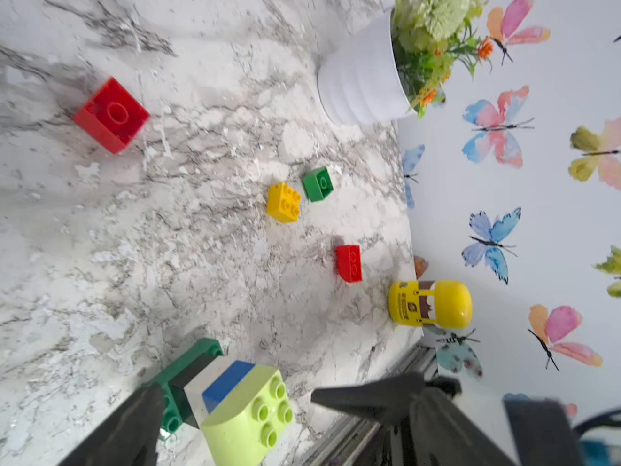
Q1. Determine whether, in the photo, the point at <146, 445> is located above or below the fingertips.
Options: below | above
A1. below

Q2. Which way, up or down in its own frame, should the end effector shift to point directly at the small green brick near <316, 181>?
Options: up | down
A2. down

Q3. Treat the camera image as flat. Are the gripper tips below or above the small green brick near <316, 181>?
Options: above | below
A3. below

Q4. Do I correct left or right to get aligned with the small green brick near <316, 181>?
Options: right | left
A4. right

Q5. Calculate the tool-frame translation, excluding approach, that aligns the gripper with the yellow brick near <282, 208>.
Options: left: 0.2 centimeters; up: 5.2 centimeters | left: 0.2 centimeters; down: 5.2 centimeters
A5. left: 0.2 centimeters; down: 5.2 centimeters

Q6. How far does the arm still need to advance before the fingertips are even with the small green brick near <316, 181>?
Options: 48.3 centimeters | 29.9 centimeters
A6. 29.9 centimeters

